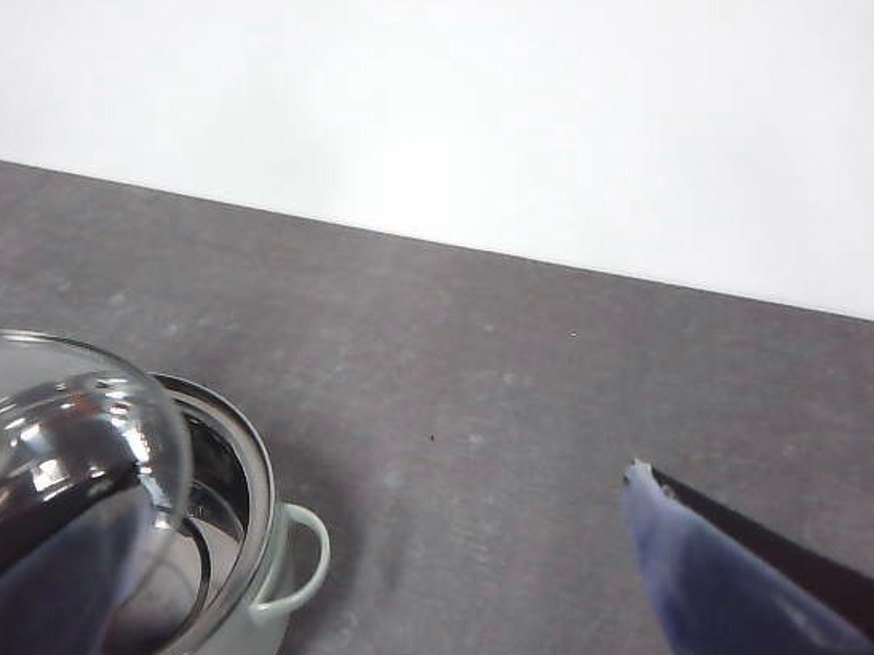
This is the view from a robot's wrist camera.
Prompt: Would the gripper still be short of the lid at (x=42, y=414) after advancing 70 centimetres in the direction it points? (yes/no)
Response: no

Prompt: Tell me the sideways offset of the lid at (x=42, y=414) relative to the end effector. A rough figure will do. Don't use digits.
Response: left by twenty-two centimetres

